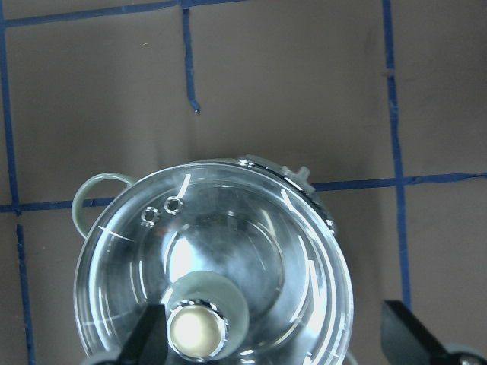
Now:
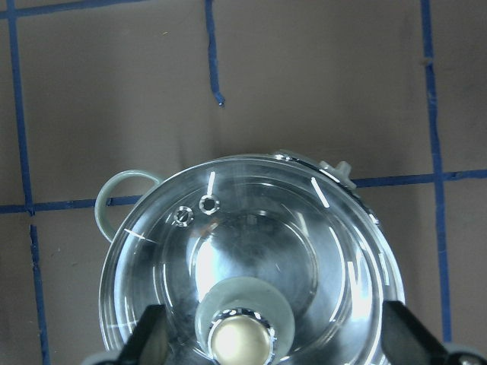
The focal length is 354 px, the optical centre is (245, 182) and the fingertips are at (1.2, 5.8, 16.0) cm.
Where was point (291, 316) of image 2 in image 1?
[245, 308]
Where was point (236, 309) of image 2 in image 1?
[194, 300]
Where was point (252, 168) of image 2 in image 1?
[215, 172]
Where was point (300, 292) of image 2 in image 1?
[268, 288]
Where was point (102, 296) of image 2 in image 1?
[77, 291]
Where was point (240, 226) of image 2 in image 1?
[210, 226]
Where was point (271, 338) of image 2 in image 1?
[223, 326]
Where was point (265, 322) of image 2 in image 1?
[219, 312]
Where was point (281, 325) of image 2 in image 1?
[235, 315]
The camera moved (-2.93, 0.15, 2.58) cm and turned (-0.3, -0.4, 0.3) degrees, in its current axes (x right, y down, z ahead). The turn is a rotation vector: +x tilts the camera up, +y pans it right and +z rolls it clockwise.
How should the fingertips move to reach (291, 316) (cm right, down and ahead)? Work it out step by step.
Match in image 1: (245, 308)
Lens distortion: small
Corrected for the turn = (245, 308) rotated by (0.3, 0.4, -0.3) degrees = (248, 306)
Disparity in x = 248 − 291 = -43 px
Pixels from centre = 248 − 245 = 3 px
Depth = (focal length × move right − pixels from centre × move ahead) / disparity = (354 × (-2.93) − 3 × 2.58) / (-43) = (-1037.22 − 7.74) / (-43) = -1044.96 / (-43) = 24.3 cm
Right of the camera = (x − centre x) × depth / focal length = (291 − 245) × 24.3 / 354 = 3.2 cm
Down from the camera = (y − centre y) × depth / focal length = (316 − 182) × 24.3 / 354 = 9.2 cm
From the fingertips = (right, down, depth) − fingertips = (3.2, 9.2, 24.3) − (1.2, 5.8, 16.0) = (2.0, 3.4, 8.3) cm
Between the fingers? no
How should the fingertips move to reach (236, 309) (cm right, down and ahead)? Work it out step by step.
Match in image 1: (194, 300)
Lens distortion: small
Corrected for the turn = (194, 300) rotated by (0.3, 0.4, -0.3) degrees = (197, 298)
Disparity in x = 197 − 236 = -39 px
Pixels from centre = 197 − 245 = -48 px
Depth = (focal length × move right − pixels from centre × move ahead) / disparity = (354 × (-2.93) − (-48) × 2.58) / (-39) = (-1037.22 − (-123.84)) / (-39) = -913.38 / (-39) = 23.4 cm
Right of the camera = (x − centre x) × depth / focal length = (236 − 245) × 23.4 / 354 = -0.6 cm
Down from the camera = (y − centre y) × depth / focal length = (309 − 182) × 23.4 / 354 = 8.4 cm
From the fingertips = (right, down, depth) − fingertips = (-0.6, 8.4, 23.4) − (1.2, 5.8, 16.0) = (-1.8, 2.6, 7.4) cm
Between the fingers? no
